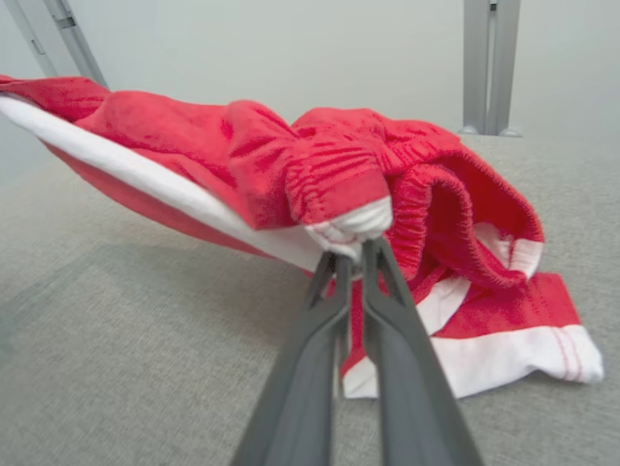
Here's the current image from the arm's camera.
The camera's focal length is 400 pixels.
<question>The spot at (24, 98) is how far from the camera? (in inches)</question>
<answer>About 9.7 inches from the camera.</answer>
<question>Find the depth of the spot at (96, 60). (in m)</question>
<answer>It's roughly 1.068 meters from the lens.</answer>
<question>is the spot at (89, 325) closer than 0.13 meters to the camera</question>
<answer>No.</answer>
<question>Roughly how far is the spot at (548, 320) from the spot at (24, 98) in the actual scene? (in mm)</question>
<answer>Somewhere around 316 millimeters.</answer>
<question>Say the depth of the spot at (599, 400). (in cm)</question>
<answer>The depth is 15.7 centimeters.</answer>
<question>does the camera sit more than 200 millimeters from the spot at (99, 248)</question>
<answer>Yes.</answer>
